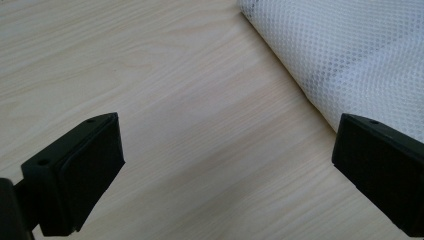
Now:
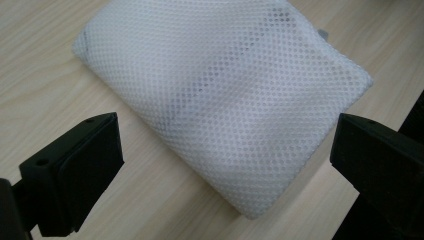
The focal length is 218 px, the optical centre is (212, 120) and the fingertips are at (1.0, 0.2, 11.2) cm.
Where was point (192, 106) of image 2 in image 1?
[349, 71]
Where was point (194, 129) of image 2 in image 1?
[345, 92]
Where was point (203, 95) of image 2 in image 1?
[366, 62]
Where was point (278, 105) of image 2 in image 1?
out of view
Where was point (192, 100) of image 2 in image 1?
[354, 64]
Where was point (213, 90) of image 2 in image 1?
[377, 59]
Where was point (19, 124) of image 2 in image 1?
[181, 50]
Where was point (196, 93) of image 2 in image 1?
[360, 58]
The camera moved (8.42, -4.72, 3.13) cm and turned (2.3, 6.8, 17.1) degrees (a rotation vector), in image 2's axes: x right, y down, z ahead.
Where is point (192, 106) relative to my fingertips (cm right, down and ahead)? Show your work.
Match in image 1: (349, 71)
Lens distortion: small
Without the rotation = (349, 71) rotated by (-2.3, -6.8, -17.1) degrees = (297, 51)
Disparity in x = 297 − 192 = 105 px
Pixels from centre = 297 − 212 = 85 px
Depth = (focal length × move right − pixels from centre × move ahead) ÷ disparity = (218 × 8.42 − 85 × 3.13) ÷ 105 = (1835.56 − 266.05) ÷ 105 = 1569.51 ÷ 105 = 14.9 cm
Right of the camera = (x − centre x) × depth ÷ focal length = (192 − 212) × 14.9 ÷ 218 = -1.4 cm
Down from the camera = (y − centre y) × depth ÷ focal length = (106 − 120) × 14.9 ÷ 218 = -1.0 cm
From the fingertips = (right, down, depth) − fingertips = (-1.4, -1.0, 14.9) − (1.0, 0.2, 11.2) = (-2.4, -1.2, 3.7) cm
Would the fingertips close on that exact spot? no
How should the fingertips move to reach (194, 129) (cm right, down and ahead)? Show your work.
Match in image 1: (345, 92)
Lens distortion: small
Without the rotation = (345, 92) rotated by (-2.3, -6.8, -17.1) degrees = (300, 70)
Disparity in x = 300 − 194 = 106 px
Pixels from centre = 300 − 212 = 88 px
Depth = (focal length × move right − pixels from centre × move ahead) ÷ disparity = (218 × 8.42 − 88 × 3.13) ÷ 106 = (1835.56 − 275.44) ÷ 106 = 1560.12 ÷ 106 = 14.7 cm
Right of the camera = (x − centre x) × depth ÷ focal length = (194 − 212) × 14.7 ÷ 218 = -1.2 cm
Down from the camera = (y − centre y) × depth ÷ focal length = (129 − 120) × 14.7 ÷ 218 = 0.6 cm
From the fingertips = (right, down, depth) − fingertips = (-1.2, 0.6, 14.7) − (1.0, 0.2, 11.2) = (-2.2, 0.4, 3.5) cm
Would the fingertips close on that exact spot? no
